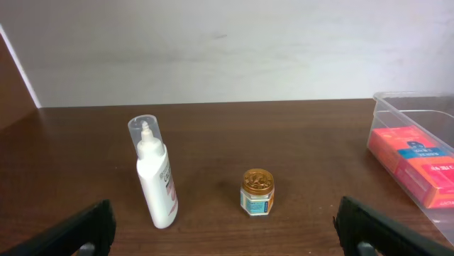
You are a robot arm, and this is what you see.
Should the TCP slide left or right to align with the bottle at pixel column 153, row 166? left
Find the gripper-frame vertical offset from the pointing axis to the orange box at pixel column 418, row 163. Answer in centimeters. down: 10.2 centimeters
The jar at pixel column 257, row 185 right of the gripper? yep
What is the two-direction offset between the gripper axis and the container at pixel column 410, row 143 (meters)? right: 0.253 meters / down: 0.086 meters
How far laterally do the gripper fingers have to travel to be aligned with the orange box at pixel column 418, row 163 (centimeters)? right: 25.4 centimeters
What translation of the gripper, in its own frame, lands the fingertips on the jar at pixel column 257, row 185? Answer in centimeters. right: 3.7 centimeters / down: 11.4 centimeters / forward: 15.2 centimeters
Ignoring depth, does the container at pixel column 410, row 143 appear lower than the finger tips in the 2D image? nope
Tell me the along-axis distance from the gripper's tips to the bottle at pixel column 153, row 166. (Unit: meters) around 0.127 meters
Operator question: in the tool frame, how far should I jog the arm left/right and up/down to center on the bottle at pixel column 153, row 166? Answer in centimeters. left: 7.7 centimeters / down: 6.8 centimeters
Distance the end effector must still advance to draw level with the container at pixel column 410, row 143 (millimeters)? around 206 millimeters
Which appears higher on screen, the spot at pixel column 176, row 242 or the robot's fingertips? the robot's fingertips
